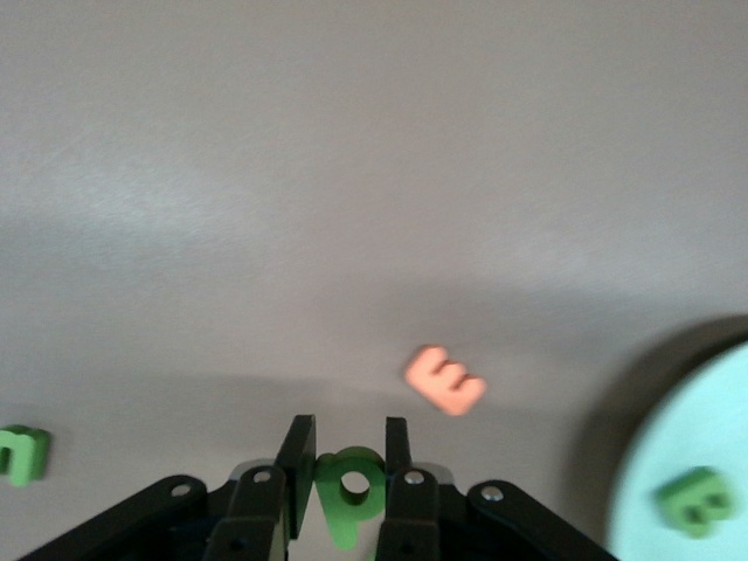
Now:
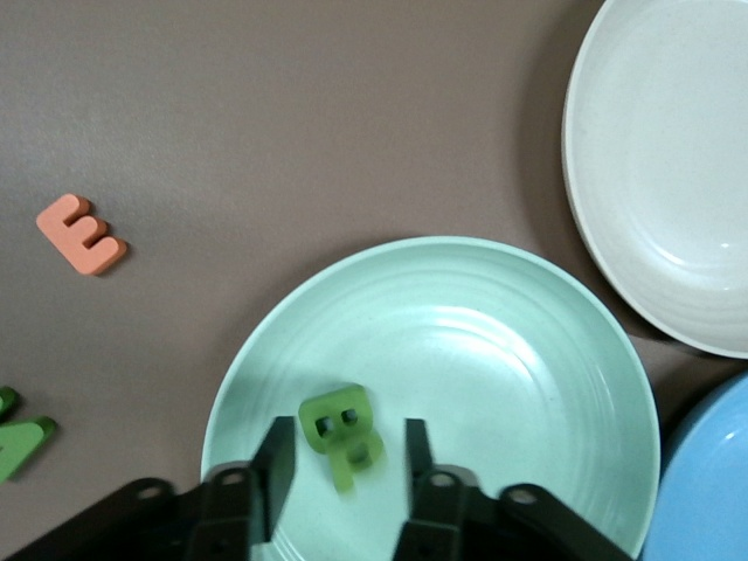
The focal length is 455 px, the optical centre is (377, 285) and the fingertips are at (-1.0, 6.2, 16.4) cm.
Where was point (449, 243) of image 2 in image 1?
out of view
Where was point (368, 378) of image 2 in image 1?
[714, 459]
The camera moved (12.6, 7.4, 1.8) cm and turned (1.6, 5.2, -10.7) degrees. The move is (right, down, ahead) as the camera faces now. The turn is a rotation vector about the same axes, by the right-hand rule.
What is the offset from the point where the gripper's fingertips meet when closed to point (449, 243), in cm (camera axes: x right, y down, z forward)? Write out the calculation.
Match in image 1: out of view, so can't triangulate
Depth by eye ≈ 18.6 cm
Right of the camera = (x - centre x) * depth / focal length = (449 - 377) * 18.6 / 455 = 2.9 cm
Down from the camera = (y - centre y) * depth / focal length = (243 - 285) * 18.6 / 455 = -1.7 cm
From the fingertips = (right, down, depth) - fingertips = (2.9, -1.7, 18.6) - (-1.0, 6.2, 16.4) = (3.9, -7.9, 2.2) cm
Between the fingers? no
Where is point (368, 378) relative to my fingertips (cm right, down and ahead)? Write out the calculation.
Match in image 1: (714, 459)
Lens distortion: small
Corrected for the turn = (714, 459) rotated by (-1.6, -5.2, 10.7) degrees = (621, 517)
Shift in x = 621 - 368 = 253 px
Pixels from centre = 621 - 377 = 244 px
Depth = (focal length * move right - pixels from centre * move ahead) / shift = (455 * 12.6 - 244 * 1.8) / 253 = (5733 - 439.2) / 253 = 5293.8 / 253 = 20.9 cm
Right of the camera = (x - centre x) * depth / focal length = (368 - 377) * 20.9 / 455 = -0.4 cm
Down from the camera = (y - centre y) * depth / focal length = (378 - 285) * 20.9 / 455 = 4.3 cm
From the fingertips = (right, down, depth) - fingertips = (-0.4, 4.3, 20.9) - (-1.0, 6.2, 16.4) = (0.6, -1.9, 4.5) cm
Between the fingers? no
